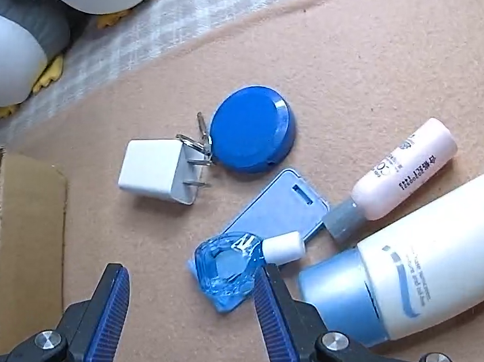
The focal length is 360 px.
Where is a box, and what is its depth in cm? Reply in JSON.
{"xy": [5, 242], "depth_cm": 22.5}
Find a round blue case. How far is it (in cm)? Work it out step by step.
Location: (252, 130)
Edges: (209, 134), (296, 125)
Apparent size = √((296 - 209)² + (134 - 125)²) = 87 px
Actual size ≈ 5.0 cm
Depth = focal length × actual size / apparent size = 360 × 5.0 / 87 = 20.7 cm
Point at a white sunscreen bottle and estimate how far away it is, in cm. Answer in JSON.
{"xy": [460, 242], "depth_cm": 10.5}
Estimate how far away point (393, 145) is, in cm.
15.6
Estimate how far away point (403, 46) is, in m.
0.162
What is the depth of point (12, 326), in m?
0.210
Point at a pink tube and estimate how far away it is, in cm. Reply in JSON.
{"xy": [399, 179], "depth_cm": 13.5}
